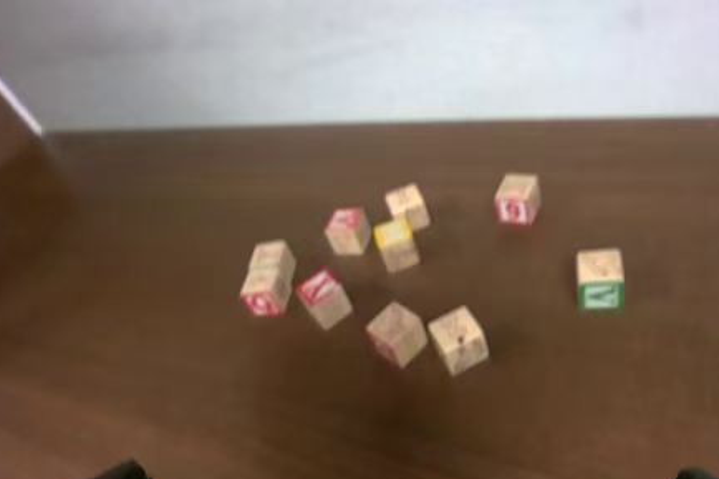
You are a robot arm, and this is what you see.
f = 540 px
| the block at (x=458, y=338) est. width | 0.033 m. |
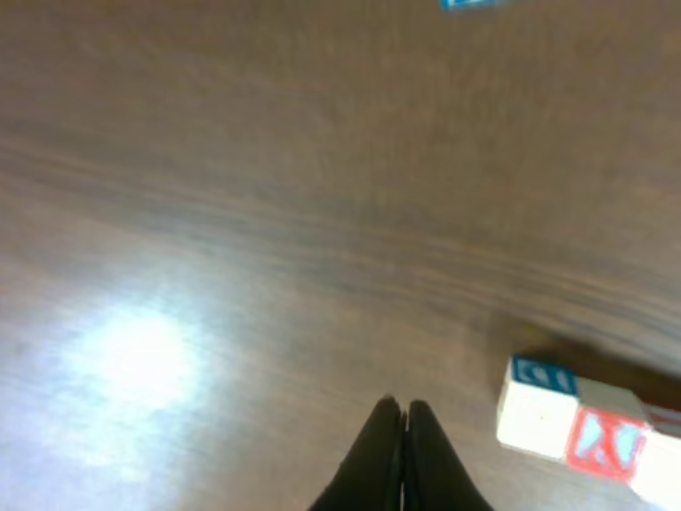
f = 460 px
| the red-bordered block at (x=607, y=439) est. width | 0.028 m. |
